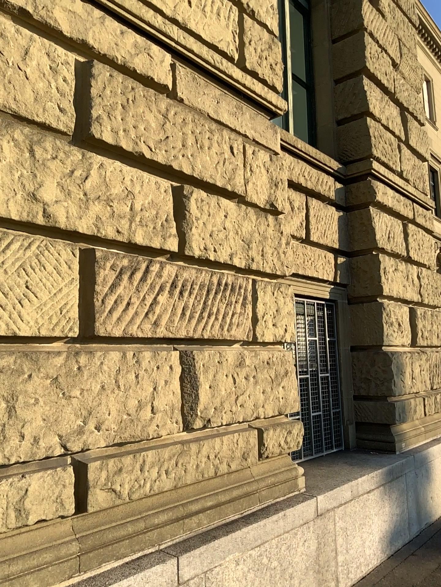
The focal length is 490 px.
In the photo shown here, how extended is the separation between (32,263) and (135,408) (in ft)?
2.90

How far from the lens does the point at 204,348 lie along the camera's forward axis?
2924mm

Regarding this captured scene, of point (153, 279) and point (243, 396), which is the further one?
point (243, 396)

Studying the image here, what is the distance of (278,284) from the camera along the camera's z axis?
11.9 ft

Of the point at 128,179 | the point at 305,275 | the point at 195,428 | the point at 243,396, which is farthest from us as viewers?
the point at 305,275

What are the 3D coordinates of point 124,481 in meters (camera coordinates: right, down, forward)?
(-0.46, 0.94, 2.36)

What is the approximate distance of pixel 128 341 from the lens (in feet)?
8.27

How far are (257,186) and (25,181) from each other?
1.89 m

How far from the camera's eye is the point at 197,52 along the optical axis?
3.25 meters

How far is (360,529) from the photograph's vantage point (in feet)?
12.3

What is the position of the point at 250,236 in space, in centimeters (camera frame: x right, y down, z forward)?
(22, -36, 344)

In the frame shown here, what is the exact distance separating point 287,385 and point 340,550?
1.29 meters

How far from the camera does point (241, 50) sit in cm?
361

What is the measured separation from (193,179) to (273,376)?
56.1 inches

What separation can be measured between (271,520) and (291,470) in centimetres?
45

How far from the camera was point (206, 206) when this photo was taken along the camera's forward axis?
3.11 meters

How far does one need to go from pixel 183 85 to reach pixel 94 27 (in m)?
0.71

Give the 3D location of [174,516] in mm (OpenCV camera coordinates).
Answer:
(-240, 1221, 2598)

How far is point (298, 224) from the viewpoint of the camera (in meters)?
4.54

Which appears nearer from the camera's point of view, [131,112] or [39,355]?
[39,355]

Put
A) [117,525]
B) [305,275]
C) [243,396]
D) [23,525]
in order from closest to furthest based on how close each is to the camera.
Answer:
1. [23,525]
2. [117,525]
3. [243,396]
4. [305,275]

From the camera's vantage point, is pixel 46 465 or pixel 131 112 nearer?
pixel 46 465

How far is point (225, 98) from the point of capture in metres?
3.51
